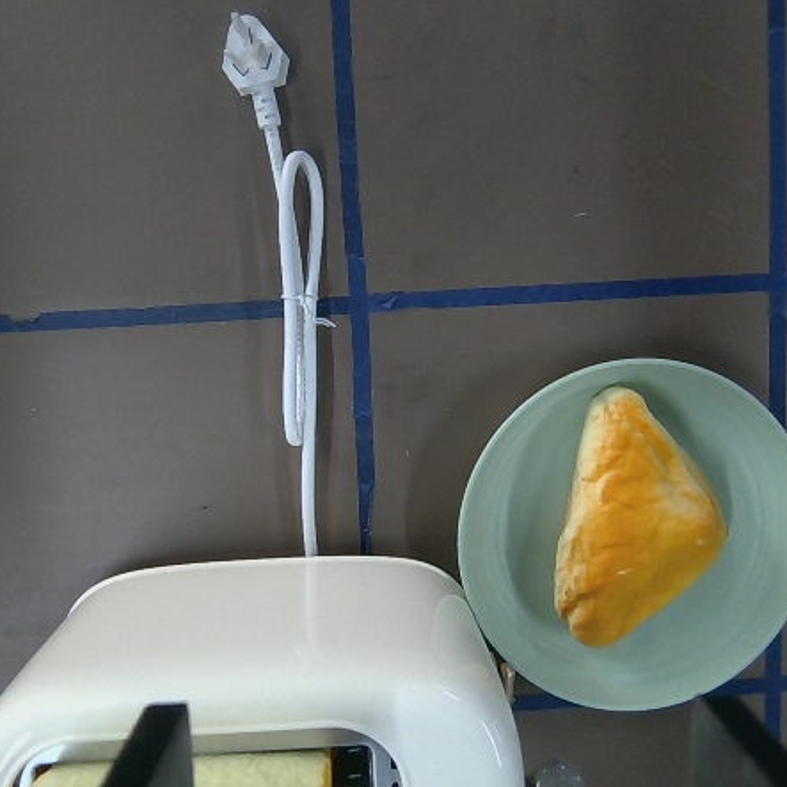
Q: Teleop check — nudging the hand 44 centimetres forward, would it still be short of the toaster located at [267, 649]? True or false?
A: False.
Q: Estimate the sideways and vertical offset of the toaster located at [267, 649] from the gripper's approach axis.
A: 5.9 centimetres left, 5.6 centimetres down.
